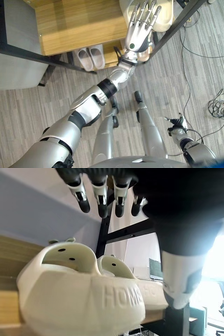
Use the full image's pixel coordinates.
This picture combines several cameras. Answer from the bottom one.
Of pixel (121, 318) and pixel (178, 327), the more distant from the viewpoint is pixel (178, 327).
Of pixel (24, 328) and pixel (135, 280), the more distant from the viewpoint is pixel (135, 280).
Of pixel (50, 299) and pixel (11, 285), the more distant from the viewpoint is pixel (11, 285).
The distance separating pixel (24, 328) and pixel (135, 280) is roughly 85mm.
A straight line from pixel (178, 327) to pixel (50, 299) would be 153mm long.
